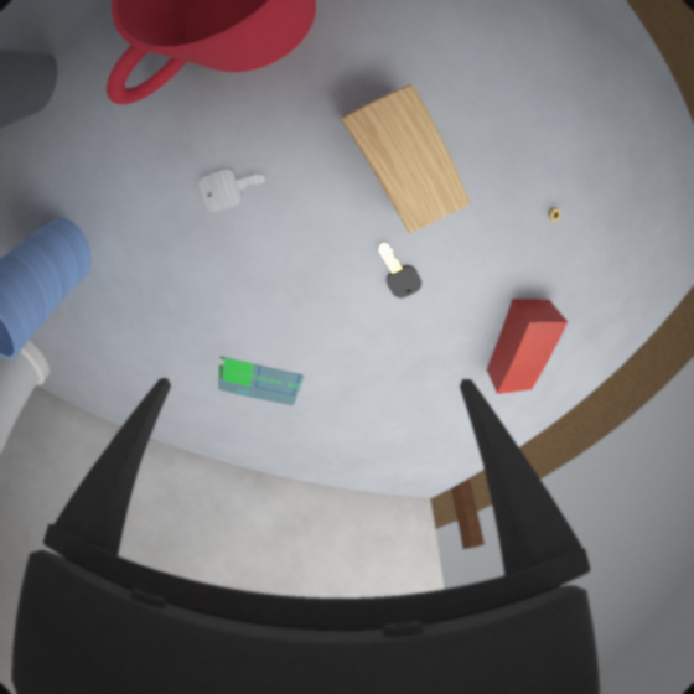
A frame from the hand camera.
Q: Which sits closer to the camera, the card @ (258, 381) or the key @ (400, 275), in this frame?
Options: the key | the card
A: the key
Q: the depth at the block @ (408, 158)?
Options: 5.1 inches | 3.4 inches
A: 5.1 inches
Q: camera to the spot at (138, 231) distance pls
Options: 28.9 inches | 18.1 inches | 7.1 inches | 11.3 inches
A: 7.1 inches
